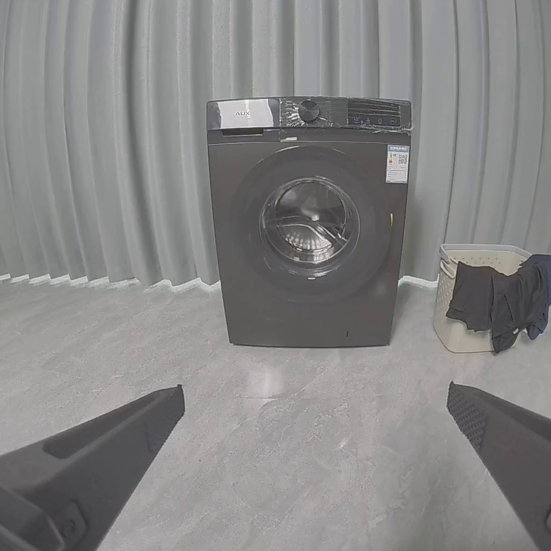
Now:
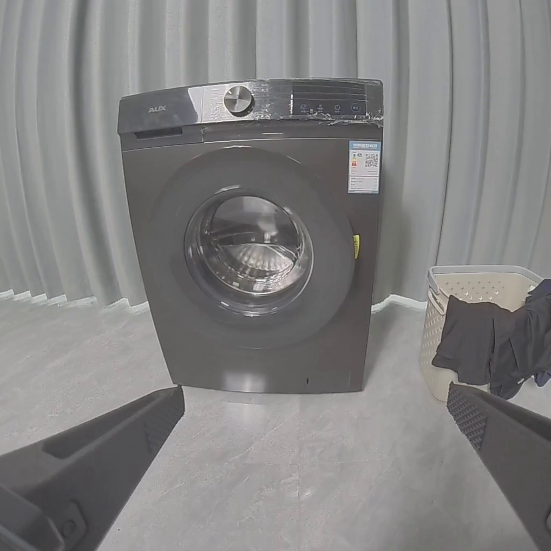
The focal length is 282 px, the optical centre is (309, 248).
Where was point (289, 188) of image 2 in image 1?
[344, 177]
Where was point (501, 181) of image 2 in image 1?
[498, 177]
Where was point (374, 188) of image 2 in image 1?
[403, 179]
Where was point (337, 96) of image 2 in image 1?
[380, 111]
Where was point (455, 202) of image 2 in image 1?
[459, 195]
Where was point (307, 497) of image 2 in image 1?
[356, 420]
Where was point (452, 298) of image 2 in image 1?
[460, 263]
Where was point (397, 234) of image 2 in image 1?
[410, 221]
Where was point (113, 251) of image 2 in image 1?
[159, 235]
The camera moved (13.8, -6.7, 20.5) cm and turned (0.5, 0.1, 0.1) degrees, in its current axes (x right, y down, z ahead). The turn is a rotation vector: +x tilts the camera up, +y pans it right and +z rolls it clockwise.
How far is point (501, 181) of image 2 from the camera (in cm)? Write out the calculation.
Same point in image 1: (498, 177)
Lens distortion: too large to triangulate
Estimated depth ≈ 112.3 cm
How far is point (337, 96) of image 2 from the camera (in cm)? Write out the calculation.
Same point in image 1: (380, 111)
Lens distortion: too large to triangulate
Estimated depth ≈ 52.4 cm
